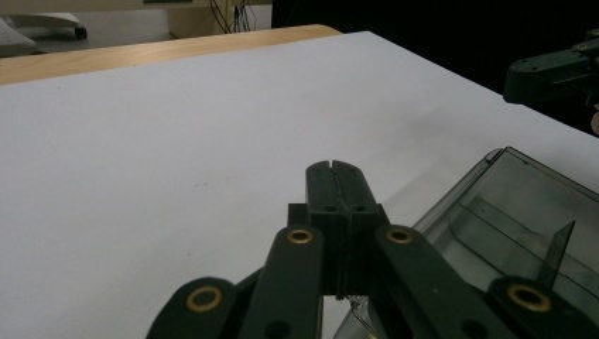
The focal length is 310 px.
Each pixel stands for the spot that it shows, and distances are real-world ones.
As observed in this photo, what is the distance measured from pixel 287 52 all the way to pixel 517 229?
12.40 inches

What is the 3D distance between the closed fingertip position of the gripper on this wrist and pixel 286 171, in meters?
0.116

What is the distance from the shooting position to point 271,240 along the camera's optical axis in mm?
179

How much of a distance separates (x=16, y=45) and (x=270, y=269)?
1.745 metres

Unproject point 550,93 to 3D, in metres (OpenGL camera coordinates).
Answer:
(0.156, 0.047, -0.189)

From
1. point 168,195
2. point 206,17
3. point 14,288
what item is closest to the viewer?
point 14,288

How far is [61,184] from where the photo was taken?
0.595 feet

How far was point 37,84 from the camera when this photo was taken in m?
0.248

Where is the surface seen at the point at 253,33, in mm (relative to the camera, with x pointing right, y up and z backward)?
(-73, 216, -483)

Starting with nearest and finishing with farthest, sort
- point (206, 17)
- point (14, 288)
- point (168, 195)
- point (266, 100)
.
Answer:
1. point (14, 288)
2. point (168, 195)
3. point (266, 100)
4. point (206, 17)

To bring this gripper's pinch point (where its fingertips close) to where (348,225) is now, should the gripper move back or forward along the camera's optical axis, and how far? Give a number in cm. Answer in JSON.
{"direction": "back", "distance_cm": 3.5}

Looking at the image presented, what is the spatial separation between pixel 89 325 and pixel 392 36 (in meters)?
1.079

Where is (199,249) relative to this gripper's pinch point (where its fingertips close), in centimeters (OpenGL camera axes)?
(-6.4, -3.6, -5.4)

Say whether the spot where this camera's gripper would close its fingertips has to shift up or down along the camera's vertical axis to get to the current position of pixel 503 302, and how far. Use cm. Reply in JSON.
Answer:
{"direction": "down", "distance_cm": 1.7}

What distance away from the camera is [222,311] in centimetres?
5.4

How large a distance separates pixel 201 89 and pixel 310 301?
27.4 centimetres

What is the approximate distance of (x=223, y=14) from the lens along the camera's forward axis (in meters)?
1.468

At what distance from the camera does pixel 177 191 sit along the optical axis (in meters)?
0.194

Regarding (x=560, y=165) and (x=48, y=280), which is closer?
(x=48, y=280)

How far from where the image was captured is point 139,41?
1.675m

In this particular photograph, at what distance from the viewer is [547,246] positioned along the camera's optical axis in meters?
0.219

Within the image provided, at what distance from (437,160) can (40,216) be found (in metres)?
0.290

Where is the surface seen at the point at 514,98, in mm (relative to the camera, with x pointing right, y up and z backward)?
(138, 46, -196)

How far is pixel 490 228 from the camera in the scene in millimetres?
223

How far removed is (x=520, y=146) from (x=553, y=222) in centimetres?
12.8

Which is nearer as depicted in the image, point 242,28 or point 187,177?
point 187,177

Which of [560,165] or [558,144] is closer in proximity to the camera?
[560,165]
